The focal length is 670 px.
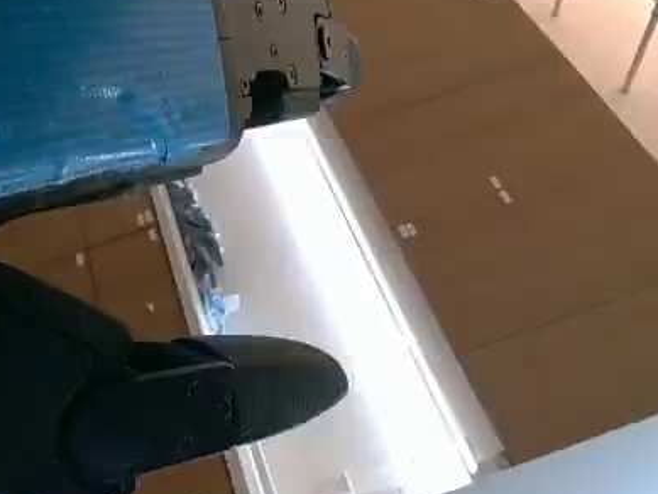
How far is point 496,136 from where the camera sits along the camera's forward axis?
242.4 centimetres

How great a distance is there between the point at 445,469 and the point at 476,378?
13.48 inches

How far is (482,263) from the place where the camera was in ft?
7.056

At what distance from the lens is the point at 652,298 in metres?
2.014

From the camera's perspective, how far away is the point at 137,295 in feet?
7.057

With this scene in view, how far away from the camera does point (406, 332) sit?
2100 mm

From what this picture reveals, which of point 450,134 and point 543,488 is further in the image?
point 450,134

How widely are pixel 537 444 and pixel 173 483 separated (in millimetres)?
1004

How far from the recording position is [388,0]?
9.544 ft

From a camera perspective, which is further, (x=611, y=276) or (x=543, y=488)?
(x=611, y=276)

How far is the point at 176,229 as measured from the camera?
2.382 meters

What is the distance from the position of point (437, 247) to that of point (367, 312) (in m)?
0.371

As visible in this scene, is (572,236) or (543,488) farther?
(572,236)

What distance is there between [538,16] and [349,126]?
1411 millimetres

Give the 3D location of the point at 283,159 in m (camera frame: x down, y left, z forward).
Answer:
(-0.369, 0.201, 2.885)

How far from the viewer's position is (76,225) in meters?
2.324

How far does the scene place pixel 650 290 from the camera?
2027 mm

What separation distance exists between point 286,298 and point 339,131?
0.654m

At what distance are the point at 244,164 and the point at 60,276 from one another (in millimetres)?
1005

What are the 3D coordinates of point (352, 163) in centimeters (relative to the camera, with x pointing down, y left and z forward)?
(-29.9, -7.9, 247.0)

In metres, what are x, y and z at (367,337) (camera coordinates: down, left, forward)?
(0.321, -0.133, 2.353)
